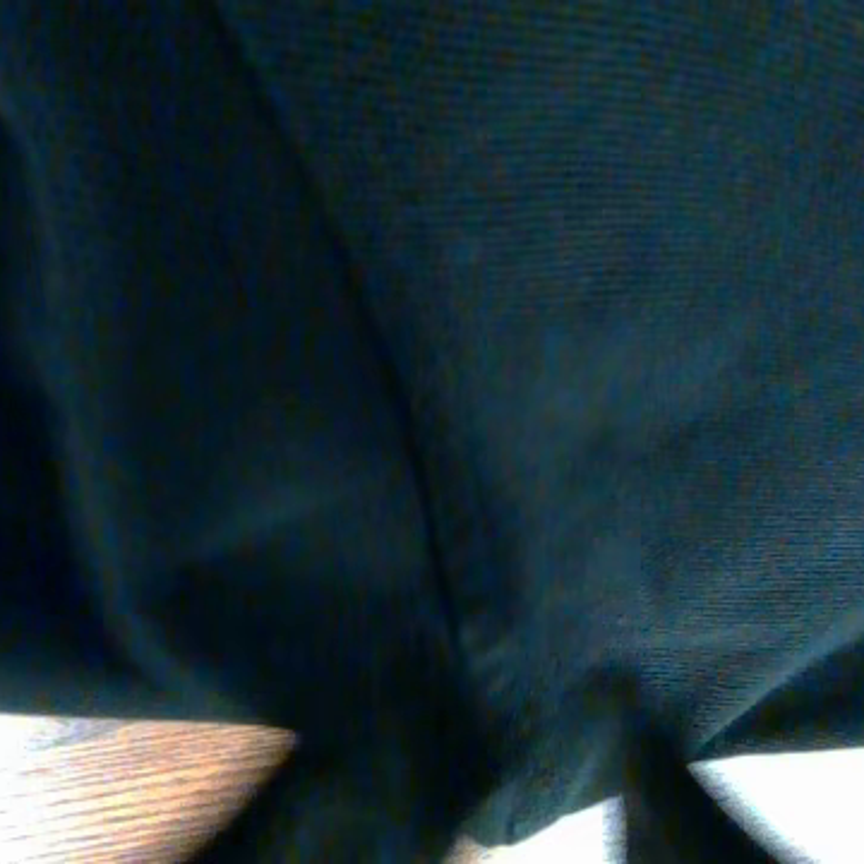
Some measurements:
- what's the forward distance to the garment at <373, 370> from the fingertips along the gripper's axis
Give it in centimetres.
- 1.4 centimetres
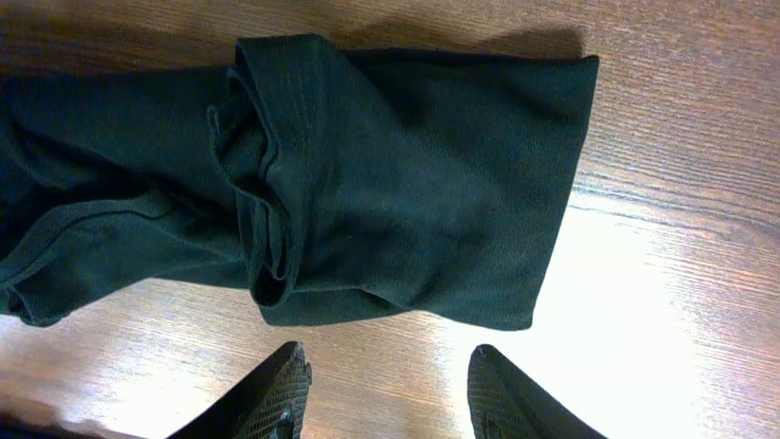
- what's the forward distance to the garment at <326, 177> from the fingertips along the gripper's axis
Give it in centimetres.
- 12.5 centimetres
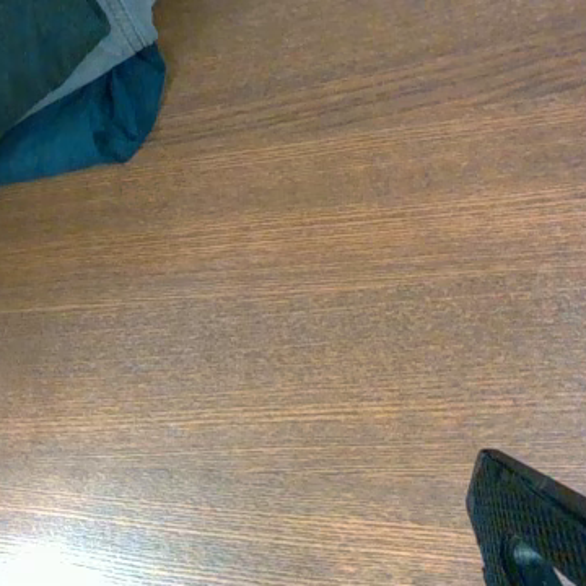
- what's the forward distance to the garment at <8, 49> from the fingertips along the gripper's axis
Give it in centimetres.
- 23.8 centimetres
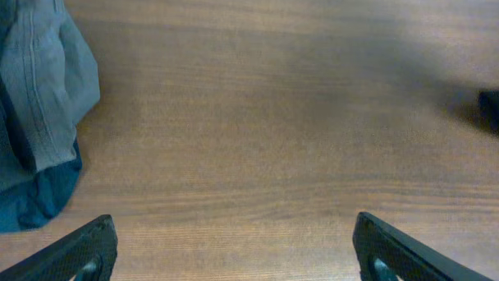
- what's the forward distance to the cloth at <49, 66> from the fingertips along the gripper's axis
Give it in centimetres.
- 18.5 centimetres
